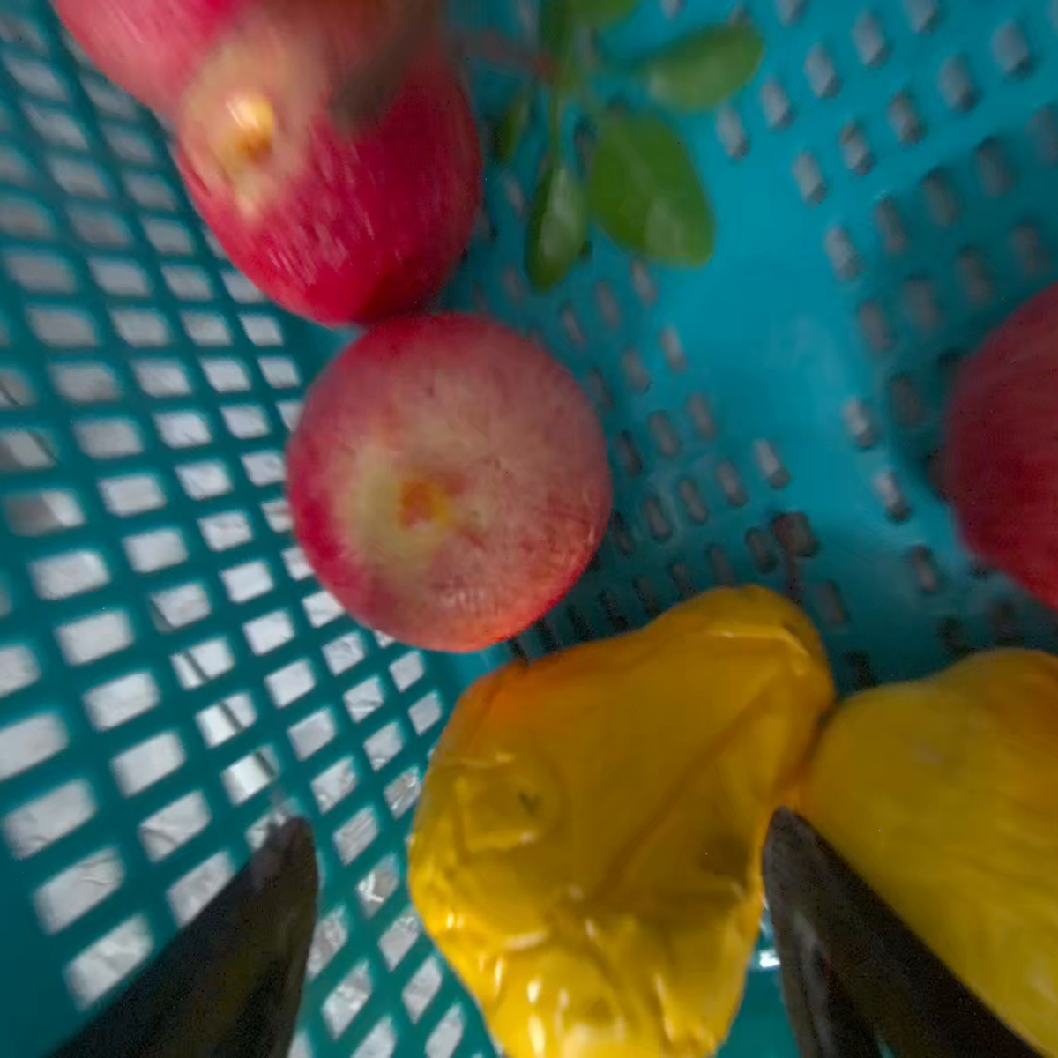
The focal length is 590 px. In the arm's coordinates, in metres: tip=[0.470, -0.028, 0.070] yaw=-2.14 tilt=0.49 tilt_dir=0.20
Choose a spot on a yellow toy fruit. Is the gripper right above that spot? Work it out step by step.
Yellow toy fruit: at (607, 825)
Spot straight below the gripper: (536, 850)
Offset right in the picture ~ 0.011 m
Offset up in the picture ~ 0.003 m
Picture right, in the arm's axes = (cos(yaw), sin(yaw)) = (cos(-2.14), sin(-2.14)) = (-0.539, -0.842)
Picture up, in the arm's axes = (-sin(yaw), cos(yaw)) = (0.842, -0.539)
Move = offset right * picture right + offset up * picture up = 0.011 * (-0.539, -0.842) + 0.003 * (0.842, -0.539) = (-0.003, -0.011) m
Target = tip + move = (0.470, -0.028) + (-0.003, -0.011) = (0.467, -0.039) m
Length of the move = sqrt((-0.003)**2 + (-0.011)**2) = 0.011 m
Lined up (within 0.02 m)? 0.011 < 0.02, so yes
